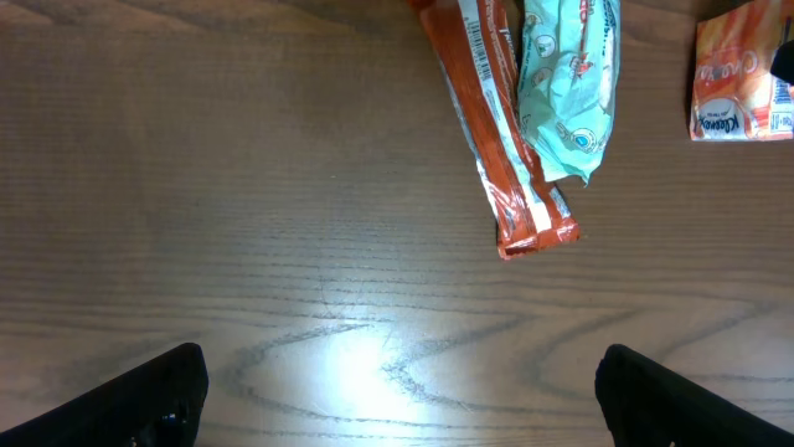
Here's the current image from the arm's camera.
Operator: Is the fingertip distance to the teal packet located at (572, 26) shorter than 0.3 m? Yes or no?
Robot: yes
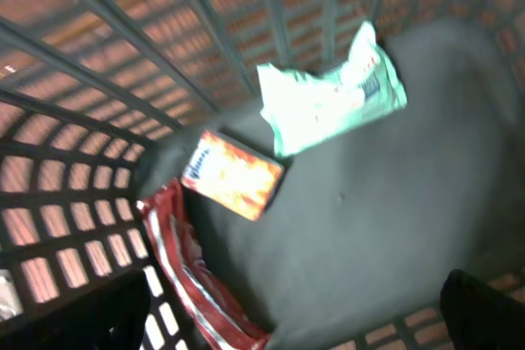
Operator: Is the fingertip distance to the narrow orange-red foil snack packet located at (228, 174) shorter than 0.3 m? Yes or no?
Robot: yes
